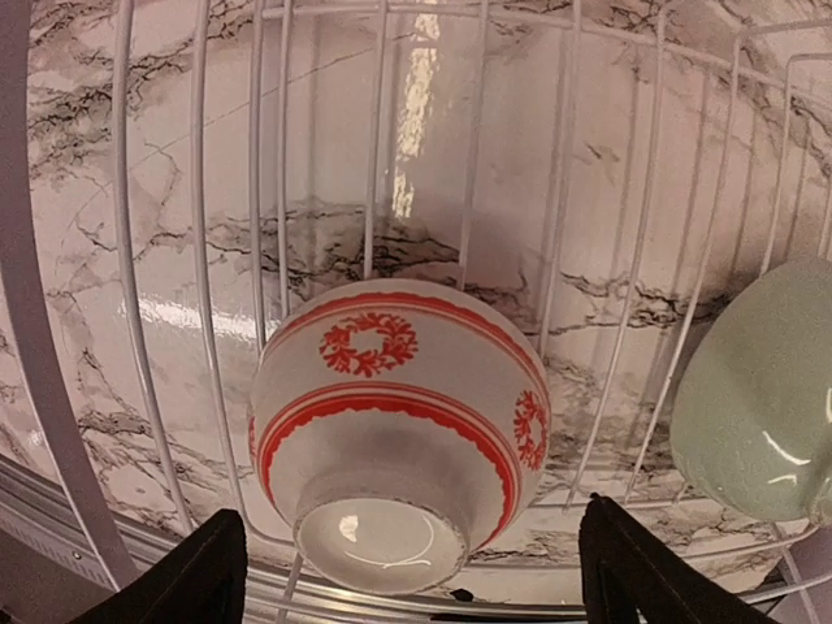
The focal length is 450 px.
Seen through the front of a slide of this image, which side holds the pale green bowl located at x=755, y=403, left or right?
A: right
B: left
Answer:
A
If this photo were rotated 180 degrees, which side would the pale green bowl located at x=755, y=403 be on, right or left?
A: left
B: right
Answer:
A
